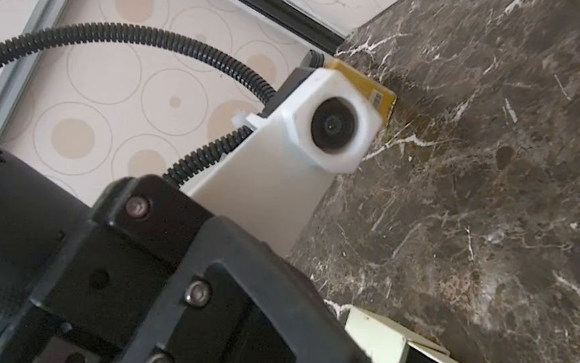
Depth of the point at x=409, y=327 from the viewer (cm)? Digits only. 33.1
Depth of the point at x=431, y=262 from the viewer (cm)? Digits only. 33.3
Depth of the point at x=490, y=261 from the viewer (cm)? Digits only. 27.9
